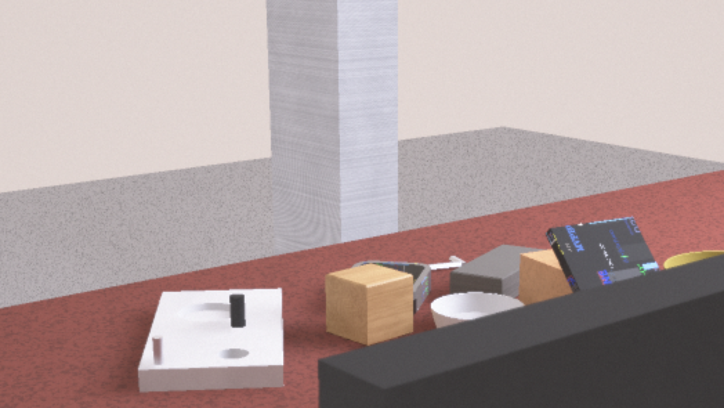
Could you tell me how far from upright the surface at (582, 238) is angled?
46°.
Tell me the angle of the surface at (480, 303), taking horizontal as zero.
74°.
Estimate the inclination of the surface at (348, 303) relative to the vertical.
0°.
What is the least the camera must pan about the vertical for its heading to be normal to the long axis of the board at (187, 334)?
86°.
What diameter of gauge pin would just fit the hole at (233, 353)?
2 cm.
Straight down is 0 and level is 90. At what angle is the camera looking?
78°.
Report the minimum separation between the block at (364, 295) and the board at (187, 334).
3 cm.
